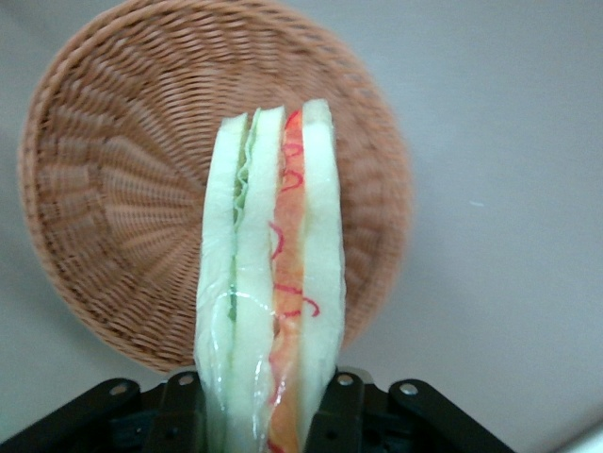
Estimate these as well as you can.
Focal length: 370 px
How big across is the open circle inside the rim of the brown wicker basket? approx. 27.2 centimetres
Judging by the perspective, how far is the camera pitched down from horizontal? approx. 75 degrees
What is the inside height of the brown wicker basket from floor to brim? approx. 4.6 centimetres
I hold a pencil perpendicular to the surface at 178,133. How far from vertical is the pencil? approx. 1 degree
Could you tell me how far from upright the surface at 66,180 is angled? approx. 32 degrees
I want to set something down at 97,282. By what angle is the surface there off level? approx. 56 degrees
